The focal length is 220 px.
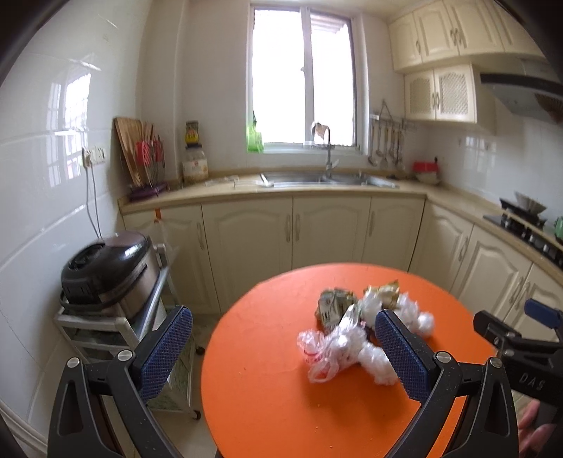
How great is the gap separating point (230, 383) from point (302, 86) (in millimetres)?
1961

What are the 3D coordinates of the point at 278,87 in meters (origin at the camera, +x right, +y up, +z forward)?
(-0.028, 1.234, 1.522)

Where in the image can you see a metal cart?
(116, 328)

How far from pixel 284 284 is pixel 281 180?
1064mm

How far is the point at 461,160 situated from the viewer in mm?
1389

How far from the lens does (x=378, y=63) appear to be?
139.7 cm

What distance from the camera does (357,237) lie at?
138.5cm

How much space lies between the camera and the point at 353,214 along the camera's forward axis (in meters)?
1.309

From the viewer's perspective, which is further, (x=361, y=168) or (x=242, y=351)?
(x=361, y=168)

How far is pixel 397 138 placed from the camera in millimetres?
1705

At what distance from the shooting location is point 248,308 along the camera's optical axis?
53.9 cm

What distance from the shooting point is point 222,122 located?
1.469 metres

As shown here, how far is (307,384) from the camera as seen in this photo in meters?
0.346

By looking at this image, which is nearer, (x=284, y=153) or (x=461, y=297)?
(x=461, y=297)

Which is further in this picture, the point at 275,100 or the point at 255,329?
the point at 275,100

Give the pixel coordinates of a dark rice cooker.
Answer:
[106, 271]

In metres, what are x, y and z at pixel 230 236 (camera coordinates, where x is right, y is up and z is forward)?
(-0.290, 0.017, 1.237)

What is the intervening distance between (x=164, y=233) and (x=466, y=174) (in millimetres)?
2310

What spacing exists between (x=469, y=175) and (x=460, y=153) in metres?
0.218
